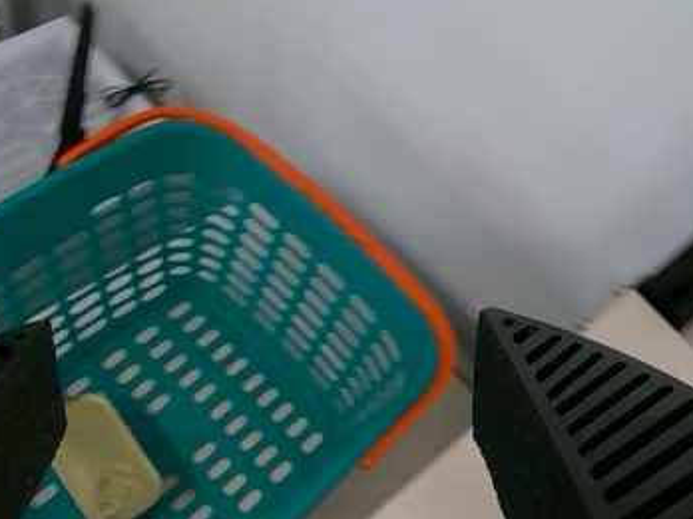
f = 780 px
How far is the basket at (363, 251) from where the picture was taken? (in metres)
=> around 0.54 m
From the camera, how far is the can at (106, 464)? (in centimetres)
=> around 55 cm
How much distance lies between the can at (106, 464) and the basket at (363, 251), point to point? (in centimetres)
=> around 24 cm
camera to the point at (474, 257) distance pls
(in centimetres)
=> around 69 cm
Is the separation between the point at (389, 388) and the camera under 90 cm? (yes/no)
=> yes
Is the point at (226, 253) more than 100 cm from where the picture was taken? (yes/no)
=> no
